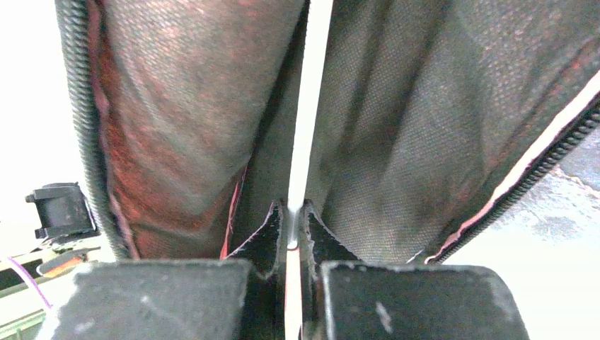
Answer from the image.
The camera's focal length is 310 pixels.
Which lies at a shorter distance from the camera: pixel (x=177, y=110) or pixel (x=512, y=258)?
pixel (x=177, y=110)
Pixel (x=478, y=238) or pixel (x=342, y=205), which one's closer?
pixel (x=478, y=238)
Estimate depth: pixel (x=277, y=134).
roughly 14.2cm
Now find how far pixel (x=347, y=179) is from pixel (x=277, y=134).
roughly 4.4cm
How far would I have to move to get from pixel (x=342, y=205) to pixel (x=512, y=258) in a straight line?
roughly 7.8cm
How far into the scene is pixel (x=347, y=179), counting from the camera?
roughly 15.8cm
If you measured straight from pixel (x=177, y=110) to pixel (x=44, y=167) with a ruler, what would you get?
roughly 78.4cm
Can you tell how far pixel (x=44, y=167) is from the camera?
roughly 68.2cm
